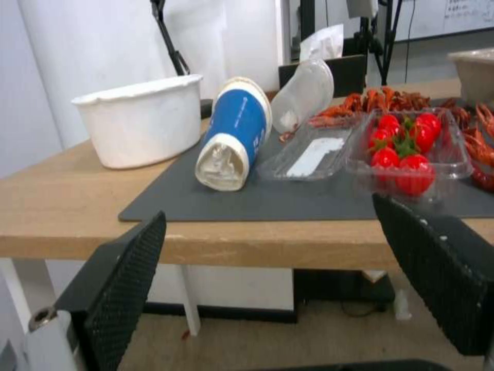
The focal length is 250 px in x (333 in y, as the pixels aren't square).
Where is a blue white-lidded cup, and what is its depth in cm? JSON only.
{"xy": [241, 122], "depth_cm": 30.4}
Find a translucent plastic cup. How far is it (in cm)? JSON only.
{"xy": [307, 93], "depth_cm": 47.9}
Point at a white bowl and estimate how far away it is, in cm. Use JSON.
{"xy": [139, 124], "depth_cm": 39.2}
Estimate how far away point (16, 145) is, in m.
0.85
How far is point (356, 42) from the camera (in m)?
2.09
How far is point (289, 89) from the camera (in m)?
0.46
